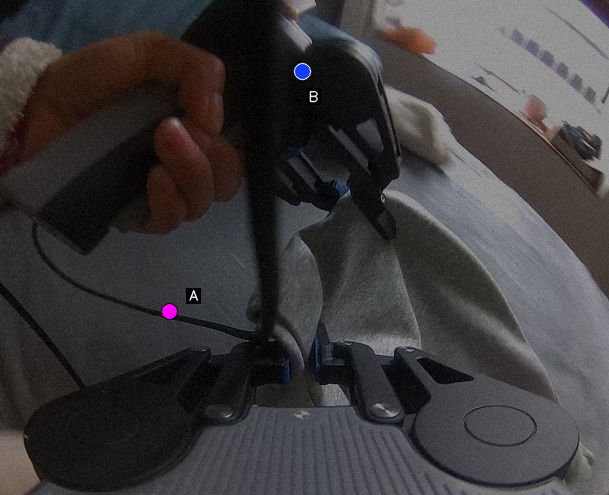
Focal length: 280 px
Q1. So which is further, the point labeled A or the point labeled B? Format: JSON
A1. {"answer": "point labeled A"}

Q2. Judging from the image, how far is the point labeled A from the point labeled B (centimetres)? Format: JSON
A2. {"answer_cm": 19.0}

